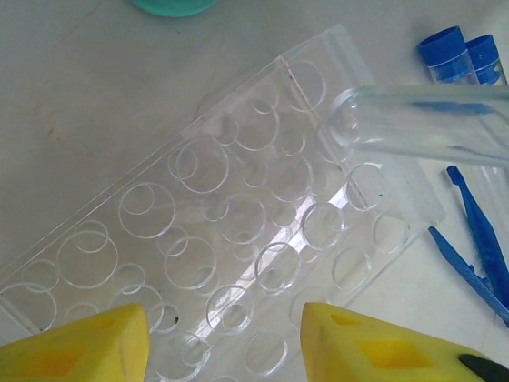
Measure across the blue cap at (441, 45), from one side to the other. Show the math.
Actual span ≈ 1.2 cm
Edge pixels: (436, 34), (449, 60)
Span in the image = √((449 - 436)² + (60 - 34)²) = 29 px
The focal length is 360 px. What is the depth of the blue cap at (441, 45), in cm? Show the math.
Distance from the camera = focal length · actual span / span in the image = 360 · 1.2 / 29 = 14.9 cm
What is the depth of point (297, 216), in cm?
14.3
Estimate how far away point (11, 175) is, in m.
0.11
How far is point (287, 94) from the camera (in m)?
0.14
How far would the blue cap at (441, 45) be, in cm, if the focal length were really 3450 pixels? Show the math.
Distance from the camera = focal length · actual span / span in the image = 3450 · 1.2 / 29 = 142.8 cm
